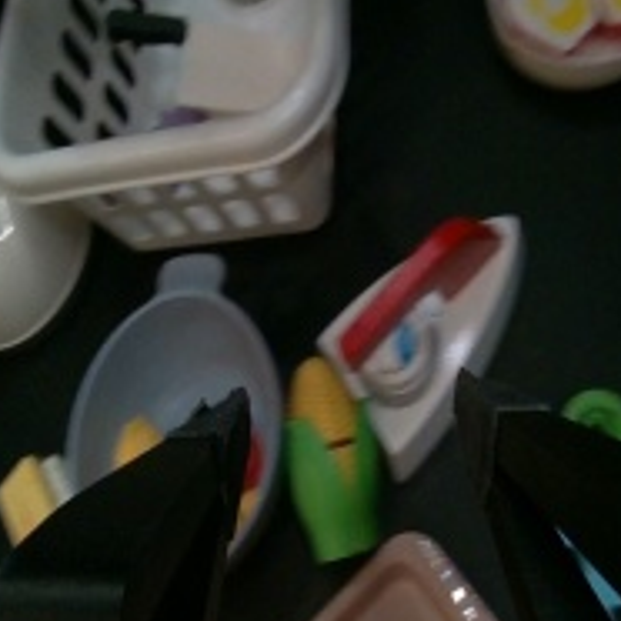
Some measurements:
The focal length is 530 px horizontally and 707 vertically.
Query: Pixel [469, 542] and pixel [525, 415]: which one is nearer to the camera?
a) pixel [469, 542]
b) pixel [525, 415]
Result: b) pixel [525, 415]
Query: Distance from camera: which is greater, pixel [155, 559] or pixel [225, 619]?
a) pixel [155, 559]
b) pixel [225, 619]
Result: b) pixel [225, 619]
Query: Pixel [155, 559] is how far from pixel [469, 542]?
a) 14.6 cm
b) 31.1 cm
c) 45.5 cm
d) 21.3 cm
Result: d) 21.3 cm
Query: depth from camera for pixel [365, 429]
a) 27.1 cm
b) 15.5 cm
Result: a) 27.1 cm
Query: At what distance from the camera does pixel [529, 298] appear?
a) 47.5 cm
b) 28.2 cm
Result: b) 28.2 cm
Query: Let me know the depth of pixel [385, 332].
a) 7.9 cm
b) 26.7 cm
c) 4.3 cm
d) 14.6 cm
Result: b) 26.7 cm
Query: How far do you reckon pixel [365, 429] is from pixel [525, 415]?
a) 6.5 cm
b) 4.1 cm
c) 16.5 cm
d) 10.3 cm
Result: c) 16.5 cm
